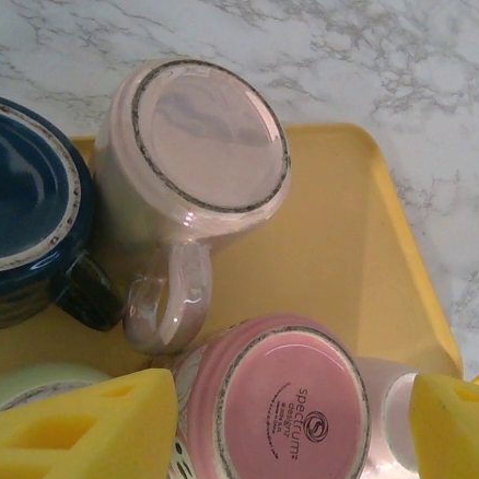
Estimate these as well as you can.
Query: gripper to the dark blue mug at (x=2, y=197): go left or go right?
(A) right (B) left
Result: (B)
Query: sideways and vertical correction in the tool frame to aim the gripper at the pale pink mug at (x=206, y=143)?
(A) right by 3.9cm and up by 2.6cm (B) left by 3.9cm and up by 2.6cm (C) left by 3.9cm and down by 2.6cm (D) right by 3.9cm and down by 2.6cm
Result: (B)
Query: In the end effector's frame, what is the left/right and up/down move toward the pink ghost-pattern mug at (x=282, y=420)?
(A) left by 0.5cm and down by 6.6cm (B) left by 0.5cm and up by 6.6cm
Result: (A)
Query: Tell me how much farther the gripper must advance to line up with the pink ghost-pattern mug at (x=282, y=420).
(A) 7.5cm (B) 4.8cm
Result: (B)
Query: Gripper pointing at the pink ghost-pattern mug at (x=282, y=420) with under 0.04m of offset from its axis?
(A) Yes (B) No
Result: (B)
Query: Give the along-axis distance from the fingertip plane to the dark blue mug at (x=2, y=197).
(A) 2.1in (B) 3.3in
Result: (B)
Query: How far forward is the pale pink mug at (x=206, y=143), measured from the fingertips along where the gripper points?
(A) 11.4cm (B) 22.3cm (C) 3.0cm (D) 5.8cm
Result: (A)
